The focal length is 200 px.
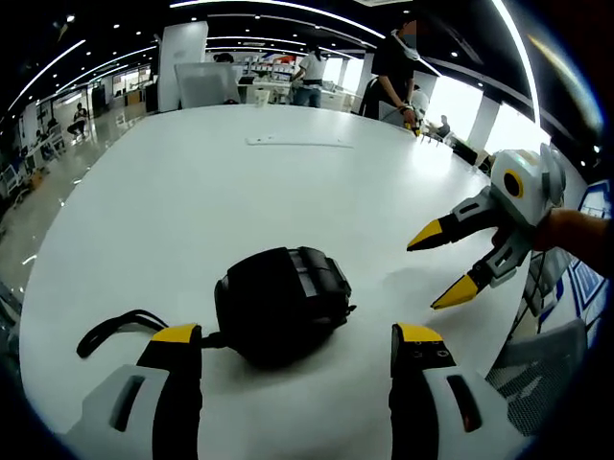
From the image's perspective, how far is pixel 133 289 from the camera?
0.492ft

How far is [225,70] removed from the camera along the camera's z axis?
0.849m

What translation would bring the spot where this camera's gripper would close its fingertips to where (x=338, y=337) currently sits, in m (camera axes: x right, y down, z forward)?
(0.028, 0.034, 0.047)

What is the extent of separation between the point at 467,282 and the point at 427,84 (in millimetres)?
6671

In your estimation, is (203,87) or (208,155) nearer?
(208,155)

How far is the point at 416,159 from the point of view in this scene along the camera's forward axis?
637 mm

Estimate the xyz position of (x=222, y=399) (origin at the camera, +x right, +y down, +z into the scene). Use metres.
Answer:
(-0.061, 0.125, 0.106)

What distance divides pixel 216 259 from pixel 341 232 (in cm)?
15.7

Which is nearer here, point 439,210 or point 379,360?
point 379,360

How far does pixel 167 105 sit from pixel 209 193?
4.225 m

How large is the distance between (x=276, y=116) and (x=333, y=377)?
797mm

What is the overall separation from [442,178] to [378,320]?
0.626 meters

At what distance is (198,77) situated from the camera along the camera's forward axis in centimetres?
70.7

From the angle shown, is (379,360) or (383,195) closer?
(379,360)

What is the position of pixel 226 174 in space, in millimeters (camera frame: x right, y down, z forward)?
(-131, -101, 320)

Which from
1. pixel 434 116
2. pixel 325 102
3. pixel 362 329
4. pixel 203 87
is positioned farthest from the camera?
pixel 434 116

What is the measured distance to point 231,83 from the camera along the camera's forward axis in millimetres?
931

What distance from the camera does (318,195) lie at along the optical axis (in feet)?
1.035

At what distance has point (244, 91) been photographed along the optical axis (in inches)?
88.22

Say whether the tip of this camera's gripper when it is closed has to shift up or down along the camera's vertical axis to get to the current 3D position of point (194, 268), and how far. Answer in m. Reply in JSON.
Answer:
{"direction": "up", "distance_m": 0.023}

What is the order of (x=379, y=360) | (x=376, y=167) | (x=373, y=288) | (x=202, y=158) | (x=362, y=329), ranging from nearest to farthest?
(x=379, y=360) → (x=362, y=329) → (x=373, y=288) → (x=202, y=158) → (x=376, y=167)

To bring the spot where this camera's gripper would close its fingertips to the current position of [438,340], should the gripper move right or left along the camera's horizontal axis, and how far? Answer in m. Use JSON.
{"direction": "right", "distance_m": 0.064}

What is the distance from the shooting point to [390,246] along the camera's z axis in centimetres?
25.9

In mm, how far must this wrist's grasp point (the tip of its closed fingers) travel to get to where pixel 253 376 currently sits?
68

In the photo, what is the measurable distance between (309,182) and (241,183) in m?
0.115

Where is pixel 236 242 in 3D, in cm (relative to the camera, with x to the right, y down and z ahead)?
(-7.5, 1.0, 22.1)

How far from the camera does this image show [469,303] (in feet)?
0.668
